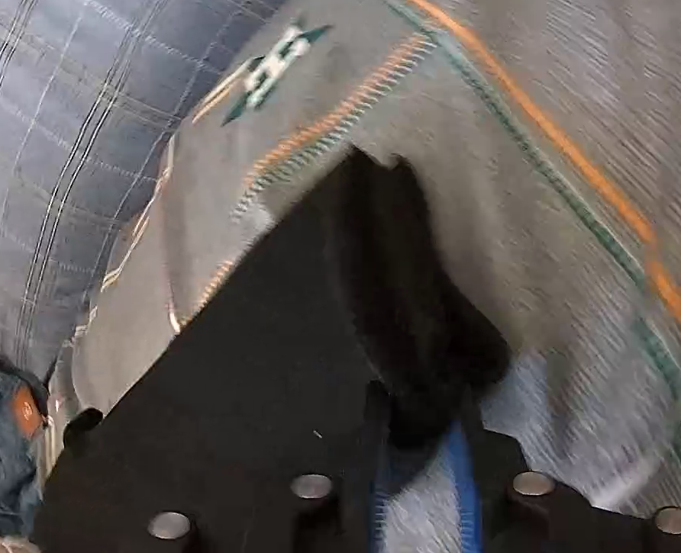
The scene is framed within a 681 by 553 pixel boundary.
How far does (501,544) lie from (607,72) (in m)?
0.147

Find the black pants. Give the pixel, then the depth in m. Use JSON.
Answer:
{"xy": [416, 299], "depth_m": 0.141}

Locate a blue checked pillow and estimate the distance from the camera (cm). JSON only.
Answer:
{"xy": [94, 16], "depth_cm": 40.3}

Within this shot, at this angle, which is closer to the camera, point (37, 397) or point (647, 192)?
point (647, 192)

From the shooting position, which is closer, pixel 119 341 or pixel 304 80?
pixel 304 80

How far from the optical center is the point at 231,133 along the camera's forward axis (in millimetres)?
319

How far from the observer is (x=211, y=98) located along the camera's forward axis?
1.288 feet

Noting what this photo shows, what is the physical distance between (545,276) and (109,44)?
49.9 centimetres

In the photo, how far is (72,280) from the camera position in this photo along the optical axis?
0.574 metres

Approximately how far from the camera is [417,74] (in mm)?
193

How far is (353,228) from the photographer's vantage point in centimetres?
16.0

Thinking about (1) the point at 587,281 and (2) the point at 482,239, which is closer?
(1) the point at 587,281

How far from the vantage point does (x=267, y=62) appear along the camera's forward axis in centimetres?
32.8

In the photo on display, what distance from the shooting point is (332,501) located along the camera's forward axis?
79 millimetres

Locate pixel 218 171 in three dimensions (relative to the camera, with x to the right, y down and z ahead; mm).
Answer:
(-84, -71, 307)

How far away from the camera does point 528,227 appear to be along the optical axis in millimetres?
141

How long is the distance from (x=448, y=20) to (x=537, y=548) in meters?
0.209

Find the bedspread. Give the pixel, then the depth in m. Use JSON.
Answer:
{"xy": [629, 115], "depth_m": 0.122}

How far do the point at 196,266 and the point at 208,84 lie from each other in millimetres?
279

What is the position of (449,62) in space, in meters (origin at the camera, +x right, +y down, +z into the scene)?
(0.044, -0.092, 0.182)
